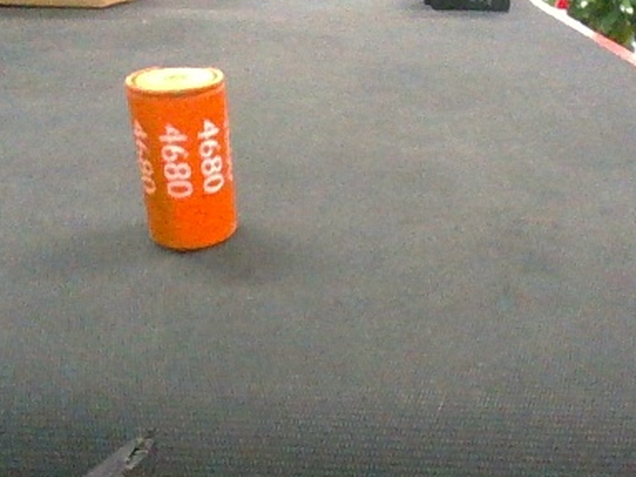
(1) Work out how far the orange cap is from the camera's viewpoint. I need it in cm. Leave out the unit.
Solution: 31.2
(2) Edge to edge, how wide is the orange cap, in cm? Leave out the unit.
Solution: 4.4
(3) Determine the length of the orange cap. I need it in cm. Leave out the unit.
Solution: 8.7
